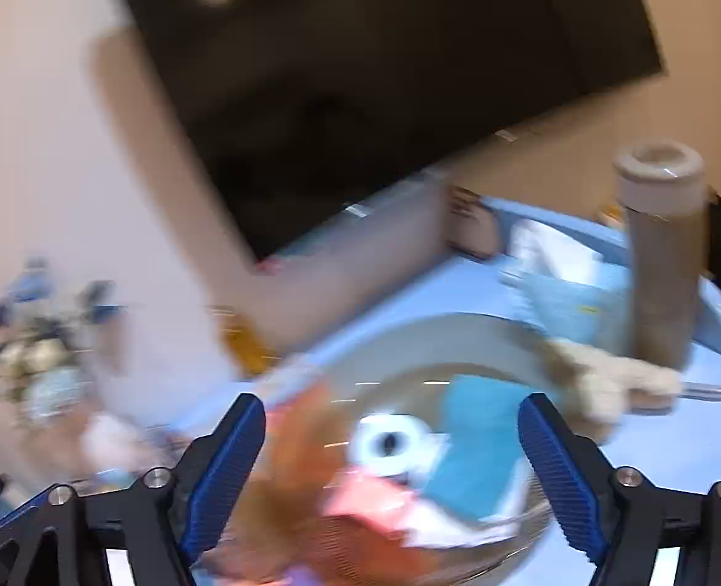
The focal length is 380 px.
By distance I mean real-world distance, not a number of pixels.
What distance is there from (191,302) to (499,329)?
0.423 m

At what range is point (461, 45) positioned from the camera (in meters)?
0.422

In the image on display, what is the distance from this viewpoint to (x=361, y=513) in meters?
0.277

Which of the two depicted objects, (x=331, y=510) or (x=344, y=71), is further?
(x=344, y=71)

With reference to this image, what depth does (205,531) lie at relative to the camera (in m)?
0.068

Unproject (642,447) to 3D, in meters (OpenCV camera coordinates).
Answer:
(0.227, 0.127, 0.229)

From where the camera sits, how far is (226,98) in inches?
14.45

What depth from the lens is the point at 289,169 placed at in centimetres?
41.7

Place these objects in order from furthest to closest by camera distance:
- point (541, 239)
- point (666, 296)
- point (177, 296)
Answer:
point (177, 296)
point (541, 239)
point (666, 296)

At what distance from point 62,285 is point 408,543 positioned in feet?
1.810

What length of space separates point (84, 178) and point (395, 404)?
1.633ft

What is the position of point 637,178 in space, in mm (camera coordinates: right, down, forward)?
(181, -77, 194)

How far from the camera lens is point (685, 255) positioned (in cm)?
19.8

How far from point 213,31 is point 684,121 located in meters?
1.300

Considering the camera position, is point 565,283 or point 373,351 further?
point 373,351

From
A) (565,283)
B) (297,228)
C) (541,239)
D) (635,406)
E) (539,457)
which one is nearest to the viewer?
(539,457)

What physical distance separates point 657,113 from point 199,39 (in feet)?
3.594

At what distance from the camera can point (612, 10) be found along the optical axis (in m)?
0.463

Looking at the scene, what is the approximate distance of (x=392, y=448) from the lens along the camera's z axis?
0.329 m

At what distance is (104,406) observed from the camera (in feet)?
1.659

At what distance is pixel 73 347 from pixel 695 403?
2.367 feet

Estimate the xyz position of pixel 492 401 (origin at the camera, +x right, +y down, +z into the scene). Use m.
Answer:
(0.110, 0.091, 0.297)
